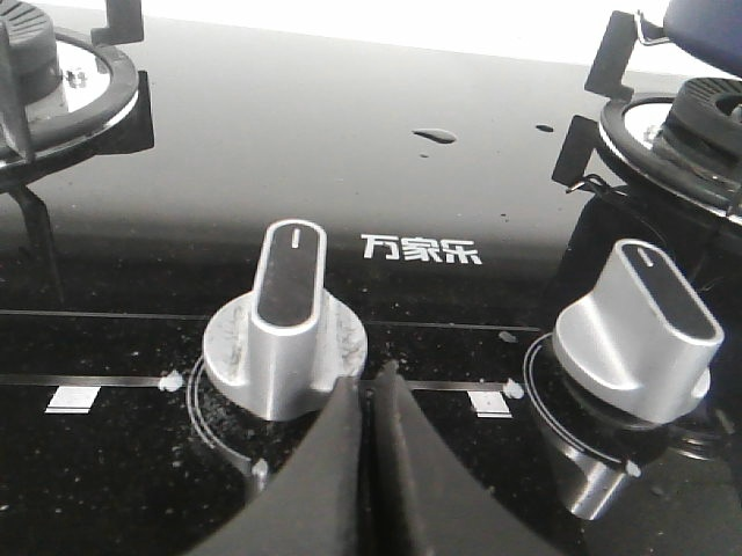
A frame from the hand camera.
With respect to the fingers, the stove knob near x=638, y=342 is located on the right.
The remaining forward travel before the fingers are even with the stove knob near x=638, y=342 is 3.7 cm.
